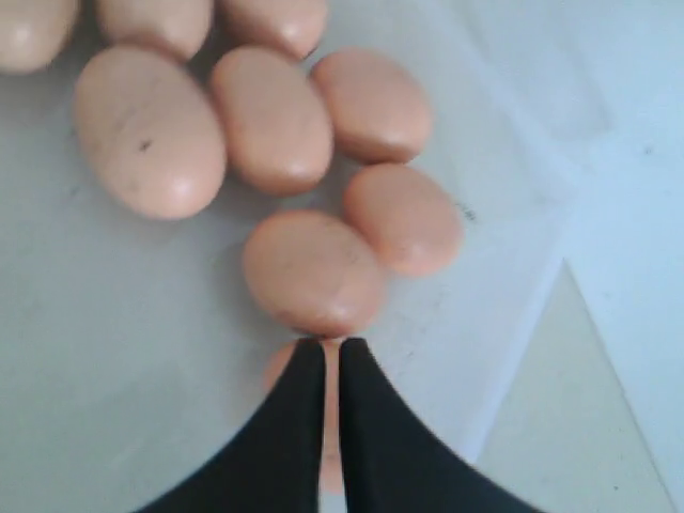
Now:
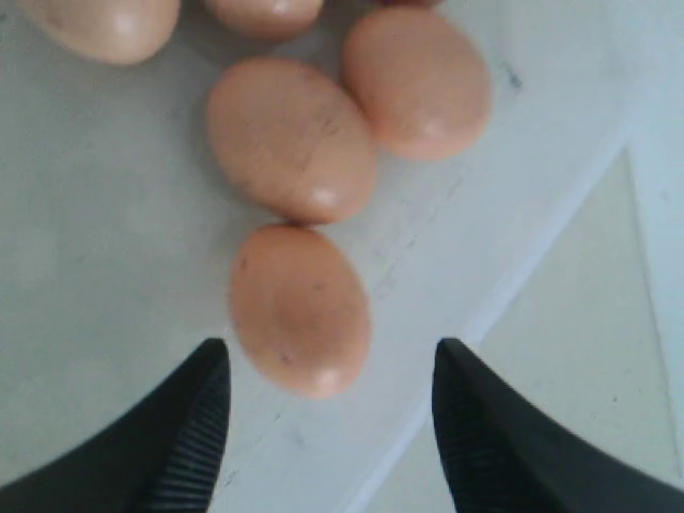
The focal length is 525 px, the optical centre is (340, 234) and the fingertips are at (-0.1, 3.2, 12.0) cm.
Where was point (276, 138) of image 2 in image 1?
[311, 271]
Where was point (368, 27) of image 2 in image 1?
[361, 180]
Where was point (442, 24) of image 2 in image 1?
[415, 174]
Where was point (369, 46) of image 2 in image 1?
[365, 194]
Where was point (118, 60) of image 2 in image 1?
[174, 214]
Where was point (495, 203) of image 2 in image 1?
[477, 312]
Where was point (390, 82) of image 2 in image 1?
[386, 219]
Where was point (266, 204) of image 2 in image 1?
[304, 326]
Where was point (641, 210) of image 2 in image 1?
[593, 310]
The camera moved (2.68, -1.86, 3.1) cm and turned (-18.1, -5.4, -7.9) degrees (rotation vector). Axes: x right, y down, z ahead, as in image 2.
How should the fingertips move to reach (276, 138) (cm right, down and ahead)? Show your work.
Match in image 1: (311, 271)
Lens distortion: small
Corrected for the turn = (311, 271) rotated by (18.1, 5.4, 7.9) degrees = (367, 102)
Shift in x = 367 − 276 = 91 px
Pixels from centre = 367 − 340 = 27 px
Depth = (focal length × move right − pixels from centre × move ahead) / shift = (525 × 2.68 − 27 × 3.1) / 91 = (1407 − 83.7) / 91 = 1323.3 / 91 = 14.5 cm
Right of the camera = (x − centre x) × depth / focal length = (276 − 340) × 14.5 / 525 = -1.8 cm
Down from the camera = (y − centre y) × depth / focal length = (138 − 234) × 14.5 / 525 = -2.7 cm
Offset = (right, down, depth) − fingertips = (-1.8, -2.7, 14.5) − (-0.1, 3.2, 12.0) = (-1.7, -5.9, 2.5) cm
Between the fingers? no
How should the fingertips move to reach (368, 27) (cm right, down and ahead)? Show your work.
Match in image 1: (361, 180)
Lens distortion: small
Corrected for the turn = (361, 180) rotated by (18.1, 5.4, 7.9) degrees = (435, 7)
Shift in x = 435 − 368 = 67 px
Pixels from centre = 435 − 340 = 95 px
Depth = (focal length × move right − pixels from centre × move ahead) / shift = (525 × 2.68 − 95 × 3.1) / 67 = (1407 − 294.5) / 67 = 1112.5 / 67 = 16.6 cm
Right of the camera = (x − centre x) × depth / focal length = (368 − 340) × 16.6 / 525 = 0.9 cm
Down from the camera = (y − centre y) × depth / focal length = (27 − 234) × 16.6 / 525 = -6.5 cm
Offset = (right, down, depth) − fingertips = (0.9, -6.5, 16.6) − (-0.1, 3.2, 12.0) = (1.0, -9.7, 4.6) cm
Between the fingers? no
